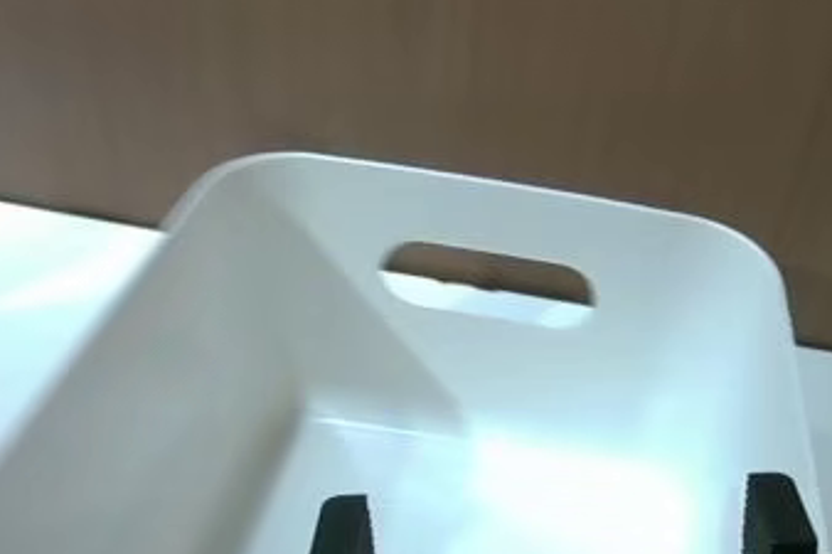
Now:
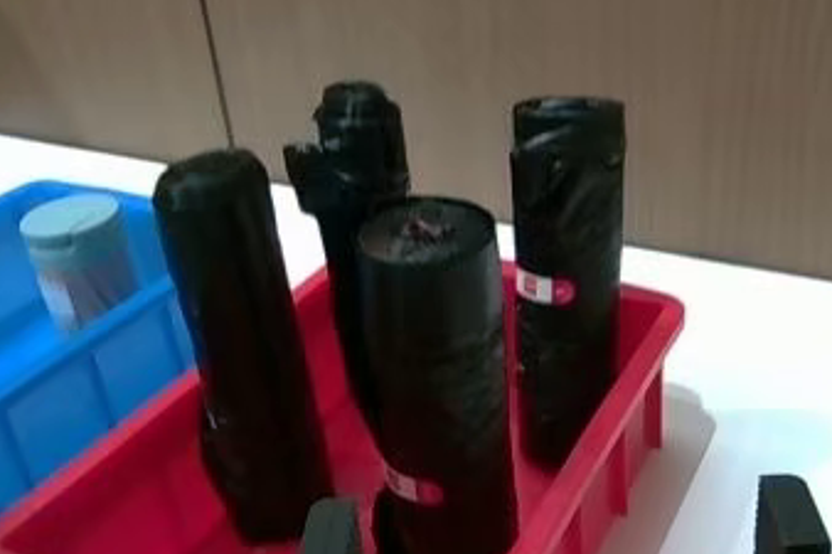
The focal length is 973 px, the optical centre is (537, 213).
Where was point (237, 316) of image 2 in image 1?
out of view
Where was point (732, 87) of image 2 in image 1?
[69, 3]
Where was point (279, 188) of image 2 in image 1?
out of view
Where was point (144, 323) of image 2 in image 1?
out of view
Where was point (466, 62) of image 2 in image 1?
out of view
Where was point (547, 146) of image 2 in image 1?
out of view
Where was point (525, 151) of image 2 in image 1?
out of view
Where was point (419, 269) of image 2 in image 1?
out of view
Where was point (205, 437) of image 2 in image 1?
out of view
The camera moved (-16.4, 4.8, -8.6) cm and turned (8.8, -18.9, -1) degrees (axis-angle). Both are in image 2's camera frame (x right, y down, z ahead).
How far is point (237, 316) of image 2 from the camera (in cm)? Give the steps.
In image 1: out of view, so can't triangulate
Depth ≈ 35.5 cm
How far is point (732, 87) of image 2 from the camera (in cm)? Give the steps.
In image 1: (69, 3)
Lens distortion: small
Without the rotation = (69, 3) rotated by (-8.8, 18.9, 1) degrees = (429, 164)
Shift in x = 429 - 732 = -303 px
Pixels from centre = 429 - 537 = -108 px
Depth = (focal length × move right - pixels from centre × move ahead) / shift = (973 × (-16.4) - (-108) × (-8.6)) / (-303) = (-15957.2 - 928.8) / (-303) = -16886 / (-303) = 55.7 cm
